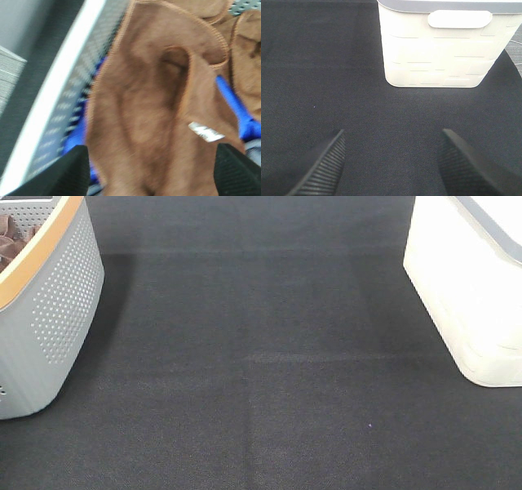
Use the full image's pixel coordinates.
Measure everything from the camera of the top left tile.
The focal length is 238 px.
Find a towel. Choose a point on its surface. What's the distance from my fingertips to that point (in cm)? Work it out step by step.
Where the fingertips would meet: pixel (151, 161), depth ~ 12.1 cm
Towel: pixel (152, 90), depth ~ 23.0 cm
Ahead = object depth - fingertip depth = 23.0 - 12.1 = 10.9 cm
Right of the fingertips ~ 0.1 cm
Down from the fingertips ~ -4.0 cm
Straight-line distance = sqrt(ahead**2 + right**2 + down**2) = sqrt(10.9**2 + 0.1**2 + (-4.0)**2) = 11.6 cm
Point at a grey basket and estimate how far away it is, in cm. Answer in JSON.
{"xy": [65, 100], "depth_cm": 18.4}
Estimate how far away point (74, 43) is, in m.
0.167
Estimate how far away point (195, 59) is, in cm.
19.2
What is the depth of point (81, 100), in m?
0.234
